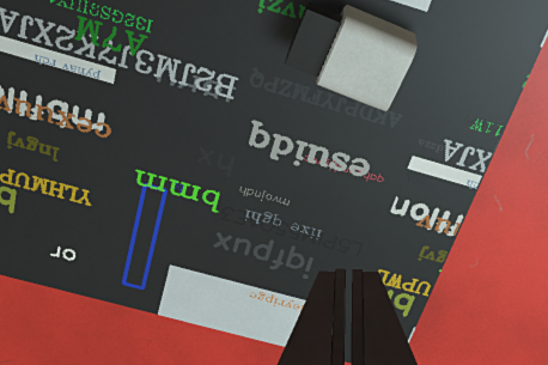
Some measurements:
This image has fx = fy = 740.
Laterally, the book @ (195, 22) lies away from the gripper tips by 4.7cm left.
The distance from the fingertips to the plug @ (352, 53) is 11.6cm.
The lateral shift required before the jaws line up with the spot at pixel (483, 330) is 5.1cm right.
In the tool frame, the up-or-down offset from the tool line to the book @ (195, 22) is 0.3cm up.
